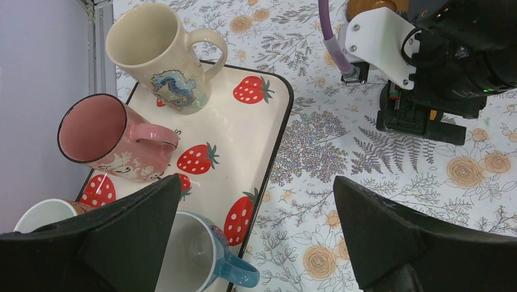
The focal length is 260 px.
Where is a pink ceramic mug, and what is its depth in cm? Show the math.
Location: (117, 150)
Endpoints: (100, 170), (131, 109)
Size in pixels = √((131 - 100)² + (170 - 109)²) = 68 px
Real size ≈ 7.9 cm
Depth = focal length · real size / size in pixels = 260 · 7.9 / 68 = 30.2 cm
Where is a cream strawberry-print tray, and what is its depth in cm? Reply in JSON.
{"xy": [230, 134], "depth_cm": 39.5}
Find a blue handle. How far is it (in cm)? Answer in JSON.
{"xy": [241, 274], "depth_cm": 24.9}
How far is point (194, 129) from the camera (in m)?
0.408
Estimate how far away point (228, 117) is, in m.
0.405
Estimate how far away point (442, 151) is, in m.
0.341
